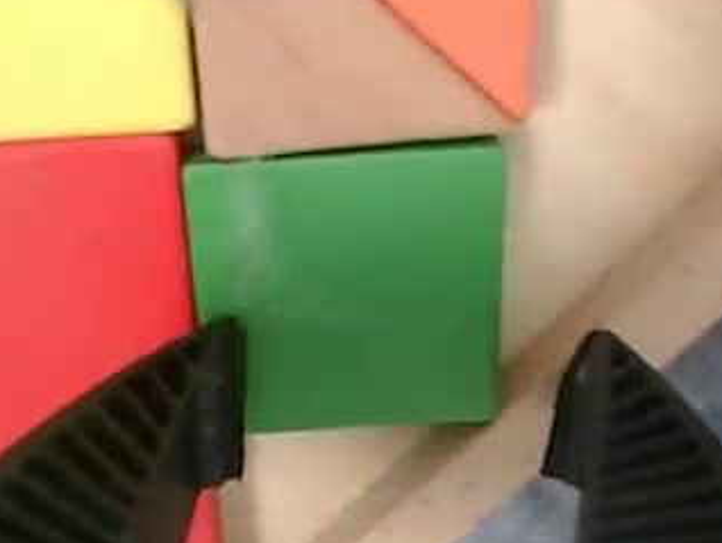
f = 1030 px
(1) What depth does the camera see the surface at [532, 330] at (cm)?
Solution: 14.0 cm
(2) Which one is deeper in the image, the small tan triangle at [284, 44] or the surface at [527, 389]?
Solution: the surface at [527, 389]
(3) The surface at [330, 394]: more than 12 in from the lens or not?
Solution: nope
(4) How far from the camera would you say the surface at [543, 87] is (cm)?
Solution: 12.6 cm
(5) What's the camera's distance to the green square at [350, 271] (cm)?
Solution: 12.4 cm
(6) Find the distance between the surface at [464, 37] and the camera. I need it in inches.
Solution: 4.5 in
